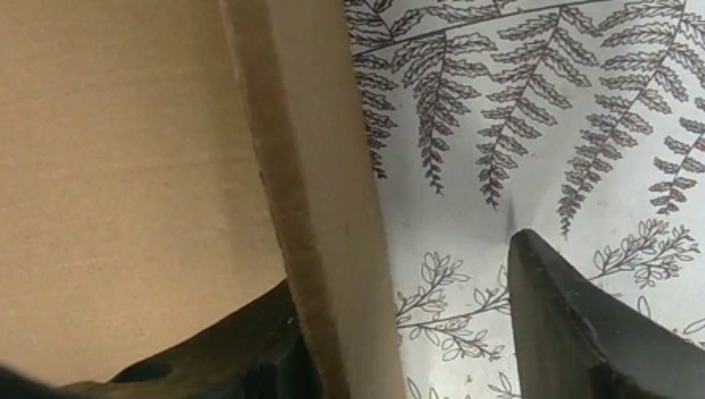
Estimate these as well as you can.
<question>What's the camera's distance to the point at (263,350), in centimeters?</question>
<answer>Around 8.5 centimeters.</answer>
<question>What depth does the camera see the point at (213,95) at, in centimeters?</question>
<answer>I'd say 14.6 centimeters.</answer>
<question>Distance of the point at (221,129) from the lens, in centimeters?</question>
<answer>The point at (221,129) sits about 14.9 centimeters away.</answer>
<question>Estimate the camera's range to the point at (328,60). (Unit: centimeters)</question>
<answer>The depth is 10.9 centimeters.</answer>
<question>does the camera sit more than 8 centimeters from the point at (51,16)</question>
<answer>yes</answer>
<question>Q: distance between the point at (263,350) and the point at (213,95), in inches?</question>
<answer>Best guess: 3.0 inches.</answer>
